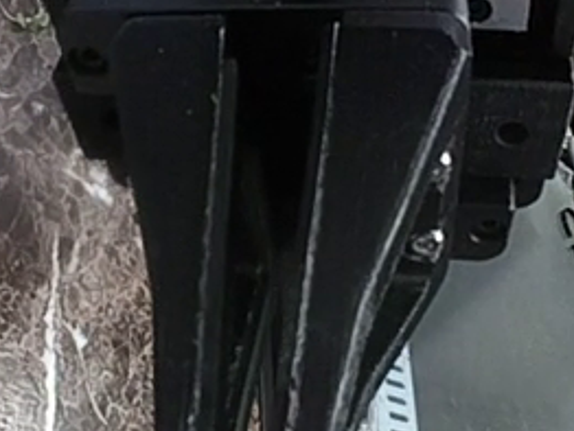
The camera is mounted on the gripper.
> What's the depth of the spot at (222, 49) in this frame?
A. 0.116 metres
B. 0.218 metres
A.
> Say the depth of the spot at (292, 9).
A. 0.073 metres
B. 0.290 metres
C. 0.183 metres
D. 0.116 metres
D.
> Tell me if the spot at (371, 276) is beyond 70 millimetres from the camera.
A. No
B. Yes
B.
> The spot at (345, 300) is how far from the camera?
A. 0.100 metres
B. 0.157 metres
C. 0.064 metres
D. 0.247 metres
A.
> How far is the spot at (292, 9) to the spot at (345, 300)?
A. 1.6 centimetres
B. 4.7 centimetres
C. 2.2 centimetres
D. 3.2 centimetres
B.
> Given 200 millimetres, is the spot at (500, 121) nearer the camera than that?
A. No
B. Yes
B.
